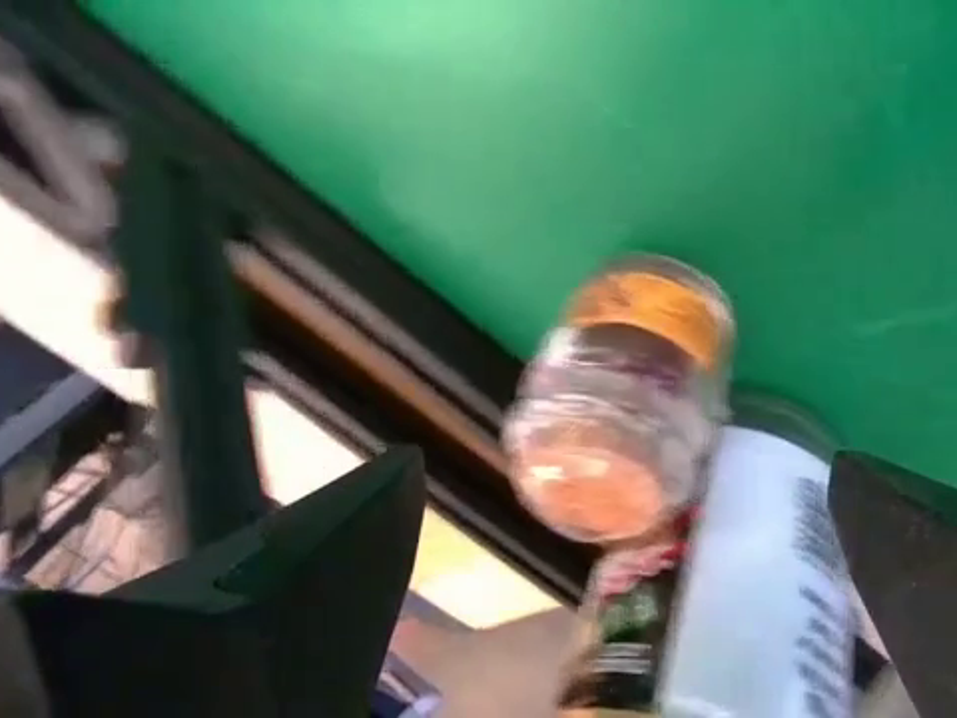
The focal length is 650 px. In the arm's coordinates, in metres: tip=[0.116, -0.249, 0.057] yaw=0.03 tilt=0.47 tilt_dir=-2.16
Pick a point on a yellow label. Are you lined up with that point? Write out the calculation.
Yellow label: pixel (640, 300)
Going straight down, the gripper lands at: (633, 405)
Error right in the picture ≈ -0.005 m
Error up in the picture ≈ 0.004 m
Picture right, in the arm's axes = (cos(yaw), sin(yaw)) = (cos(0.03), sin(0.03)) = (1.000, 0.030)
Picture up, in the arm's axes = (-sin(yaw), cos(yaw)) = (-0.030, 1.000)
Move = error right × picture right + error up × picture up = -0.005 × (1.000, 0.030) + 0.004 × (-0.030, 1.000) = (-0.005, 0.004) m
Target = tip + move = (0.116, -0.249) + (-0.005, 0.004) = (0.111, -0.245) m
Length of the move = √((-0.005)² + 0.004²) = 0.006 m
Lined up (within 0.02 m)? 0.006 < 0.02, so yes
